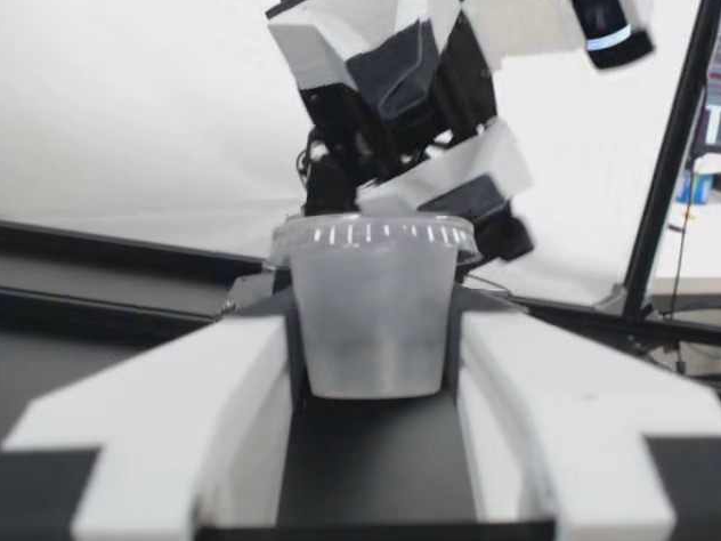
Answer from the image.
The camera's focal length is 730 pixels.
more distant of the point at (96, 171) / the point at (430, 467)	The point at (96, 171)
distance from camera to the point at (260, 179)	878 mm
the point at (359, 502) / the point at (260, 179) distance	535 mm
